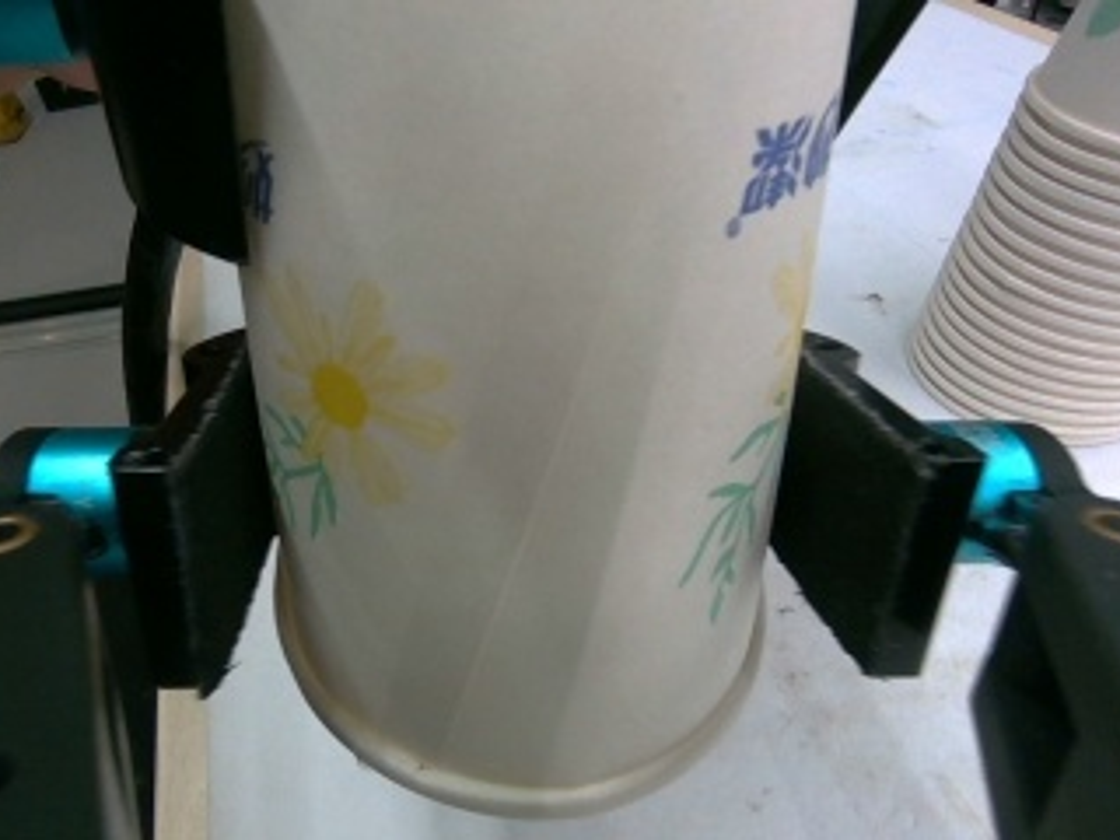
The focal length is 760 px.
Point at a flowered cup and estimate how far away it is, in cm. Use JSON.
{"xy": [530, 166], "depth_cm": 5.9}
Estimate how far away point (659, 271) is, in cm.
6.4
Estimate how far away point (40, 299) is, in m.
1.473
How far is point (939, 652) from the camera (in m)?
0.190
